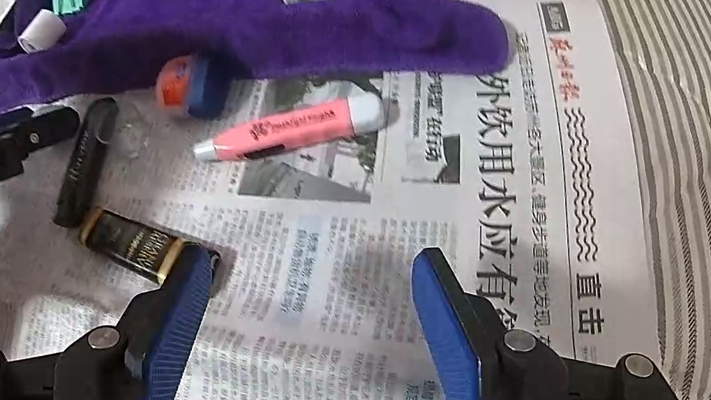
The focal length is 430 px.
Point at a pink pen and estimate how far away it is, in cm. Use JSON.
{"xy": [290, 128], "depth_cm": 18.8}
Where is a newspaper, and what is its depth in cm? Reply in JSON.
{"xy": [374, 369], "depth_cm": 13.4}
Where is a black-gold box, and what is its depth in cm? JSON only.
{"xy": [137, 247], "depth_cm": 17.6}
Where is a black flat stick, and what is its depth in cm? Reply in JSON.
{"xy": [88, 163], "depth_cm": 21.2}
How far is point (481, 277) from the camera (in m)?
0.143
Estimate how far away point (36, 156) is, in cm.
24.4
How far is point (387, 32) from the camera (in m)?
0.184
